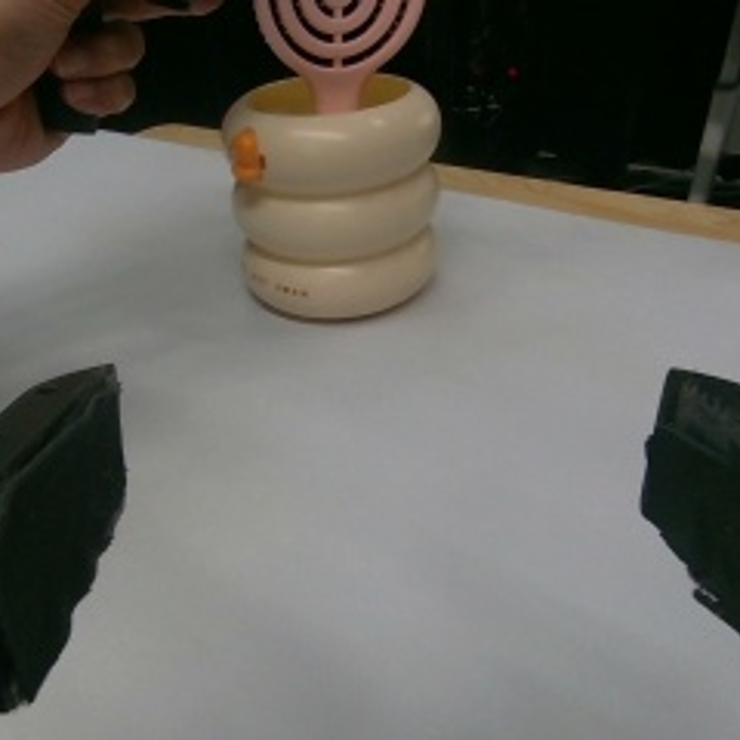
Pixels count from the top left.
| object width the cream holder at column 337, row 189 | 9 cm |
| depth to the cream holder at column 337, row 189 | 29 cm |
